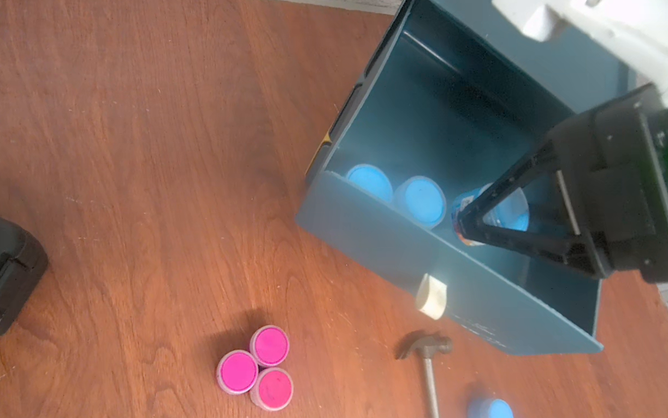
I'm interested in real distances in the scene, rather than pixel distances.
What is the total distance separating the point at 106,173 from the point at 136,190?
0.030 meters

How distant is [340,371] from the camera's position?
1.160ft

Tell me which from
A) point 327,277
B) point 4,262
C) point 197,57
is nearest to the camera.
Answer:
point 4,262

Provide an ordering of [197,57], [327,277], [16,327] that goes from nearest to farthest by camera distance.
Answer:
[16,327] < [327,277] < [197,57]

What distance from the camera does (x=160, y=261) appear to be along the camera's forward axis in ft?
1.089

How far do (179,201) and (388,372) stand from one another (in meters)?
0.269

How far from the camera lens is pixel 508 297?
19.8 cm

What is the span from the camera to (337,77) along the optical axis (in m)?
0.504

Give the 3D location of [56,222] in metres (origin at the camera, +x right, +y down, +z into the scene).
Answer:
(-0.245, 0.011, 0.313)

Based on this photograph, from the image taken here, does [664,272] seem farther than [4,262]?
No

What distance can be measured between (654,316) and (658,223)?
537 mm

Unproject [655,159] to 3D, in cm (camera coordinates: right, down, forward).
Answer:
(13.5, -1.8, 16.4)

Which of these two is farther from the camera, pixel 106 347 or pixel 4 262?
pixel 106 347

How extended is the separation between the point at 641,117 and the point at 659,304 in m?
0.575

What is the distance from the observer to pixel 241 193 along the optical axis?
389 mm

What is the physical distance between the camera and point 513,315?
0.694 ft

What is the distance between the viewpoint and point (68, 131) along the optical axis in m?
0.348

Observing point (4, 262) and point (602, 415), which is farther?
point (602, 415)

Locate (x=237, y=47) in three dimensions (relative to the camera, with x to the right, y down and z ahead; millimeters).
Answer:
(-119, -180, 463)

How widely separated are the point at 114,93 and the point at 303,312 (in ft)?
0.939

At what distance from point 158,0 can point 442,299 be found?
17.75 inches

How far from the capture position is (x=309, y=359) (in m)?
0.347

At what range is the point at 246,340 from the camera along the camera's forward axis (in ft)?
1.090
